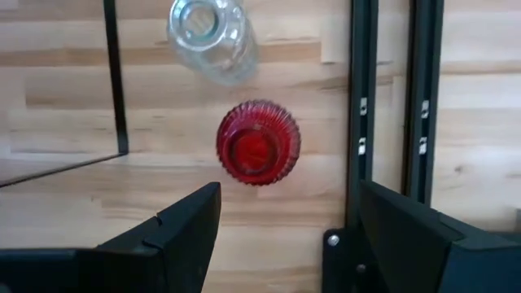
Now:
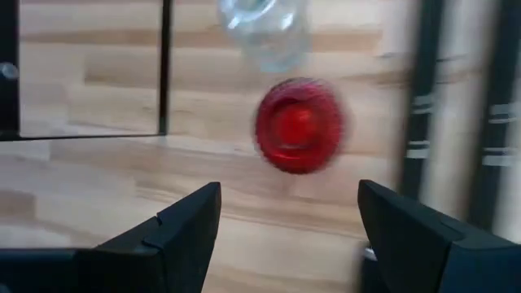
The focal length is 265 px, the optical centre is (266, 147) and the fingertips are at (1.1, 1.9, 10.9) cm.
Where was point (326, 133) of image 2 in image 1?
[284, 150]
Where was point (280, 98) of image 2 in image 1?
[239, 125]
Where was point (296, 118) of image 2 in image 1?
[255, 143]
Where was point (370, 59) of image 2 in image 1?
[313, 67]
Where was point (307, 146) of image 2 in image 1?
[267, 166]
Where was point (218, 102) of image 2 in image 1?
[177, 118]
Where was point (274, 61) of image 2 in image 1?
[228, 79]
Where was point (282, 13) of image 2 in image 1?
[232, 42]
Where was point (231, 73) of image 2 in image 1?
[187, 88]
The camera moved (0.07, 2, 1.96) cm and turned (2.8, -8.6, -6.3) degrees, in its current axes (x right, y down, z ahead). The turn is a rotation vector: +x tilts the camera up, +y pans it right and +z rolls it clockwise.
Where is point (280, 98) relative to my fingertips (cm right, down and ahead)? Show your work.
In image 1: (239, 125)
Lens distortion: small
With the camera's turn undone = (239, 125) rotated by (-2.8, 8.6, 6.3) degrees = (281, 137)
Shift in y = 137 - 98 = 39 px
Pixels from centre = 137 - 147 = -10 px
Depth = (focal length * move down - pixels from centre * move ahead) / shift = (265 * 2 - (-10) * 1.96) / 39 = (530 - (-19.6)) / 39 = 549.6 / 39 = 14.1 cm
Right of the camera = (x - centre x) * depth / focal length = (280 - 266) * 14.1 / 265 = 0.7 cm
Down from the camera = (y - centre y) * depth / focal length = (98 - 147) * 14.1 / 265 = -2.6 cm
From the fingertips = (right, down, depth) - fingertips = (0.7, -2.6, 14.1) - (1.1, 1.9, 10.9) = (-0.4, -4.5, 3.2) cm
Between the fingers? no
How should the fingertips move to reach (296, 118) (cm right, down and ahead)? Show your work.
In image 1: (255, 143)
Lens distortion: small
With the camera's turn undone = (255, 143) rotated by (-2.8, 8.6, 6.3) degrees = (295, 157)
Shift in y = 157 - 118 = 39 px
Pixels from centre = 157 - 147 = 10 px
Depth = (focal length * move down - pixels from centre * move ahead) / shift = (265 * 2 - 10 * 1.96) / 39 = (530 - 19.6) / 39 = 510.4 / 39 = 13.1 cm
Right of the camera = (x - centre x) * depth / focal length = (296 - 266) * 13.1 / 265 = 1.5 cm
Down from the camera = (y - centre y) * depth / focal length = (118 - 147) * 13.1 / 265 = -1.4 cm
From the fingertips = (right, down, depth) - fingertips = (1.5, -1.4, 13.1) - (1.1, 1.9, 10.9) = (0.4, -3.3, 2.2) cm
Between the fingers? no
